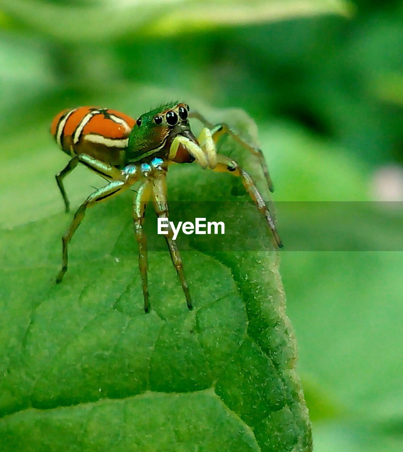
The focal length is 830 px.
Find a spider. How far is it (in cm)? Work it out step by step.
Pixel: (145, 166)
Opposite edges: (58, 144), (271, 189)
Apparent span = √((271 − 58)² + (189 − 144)²) = 218 px
True span ≈ 1.0 cm
Distance = focal length × true span ÷ apparent span = 830 × 1.0 ÷ 218 = 3.8 cm
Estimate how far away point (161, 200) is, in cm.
3.6
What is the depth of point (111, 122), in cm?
4.1
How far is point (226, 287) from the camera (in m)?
0.03
